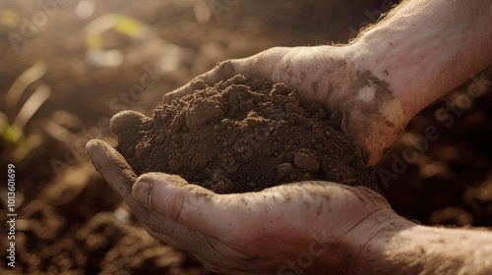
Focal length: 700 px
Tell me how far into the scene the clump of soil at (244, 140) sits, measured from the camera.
Approximately 41cm.
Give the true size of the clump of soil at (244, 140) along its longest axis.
Somewhere around 14cm.
